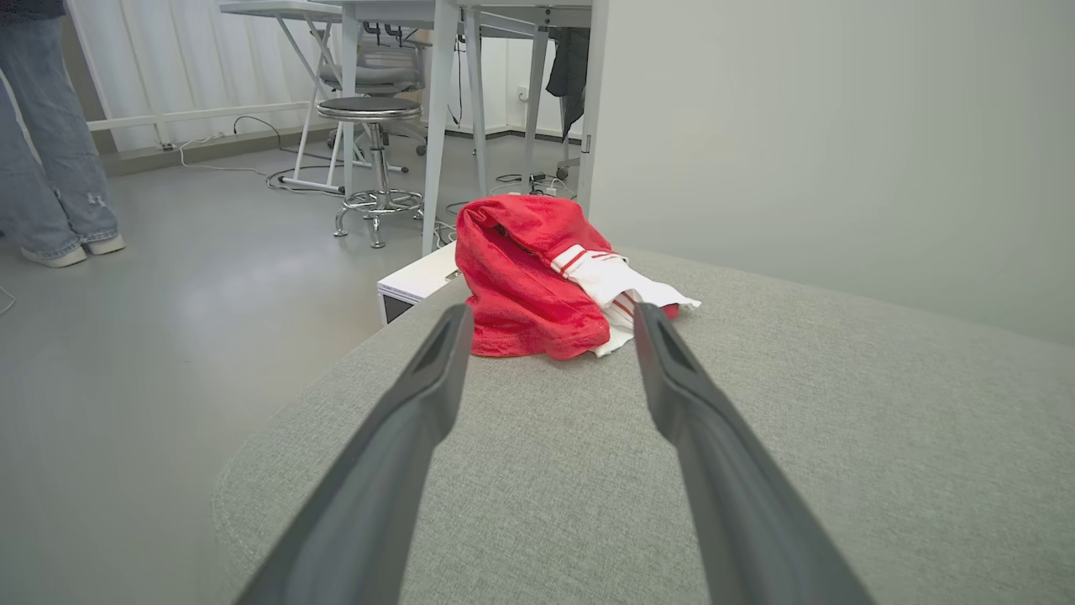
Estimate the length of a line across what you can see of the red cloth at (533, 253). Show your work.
True span ≈ 14.6 cm
Edges: (531, 354), (535, 196)
Apparent span = √((535 − 531)² + (354 − 196)²) = 158 px
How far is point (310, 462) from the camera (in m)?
0.27
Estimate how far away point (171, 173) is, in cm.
231.4
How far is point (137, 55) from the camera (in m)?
2.02
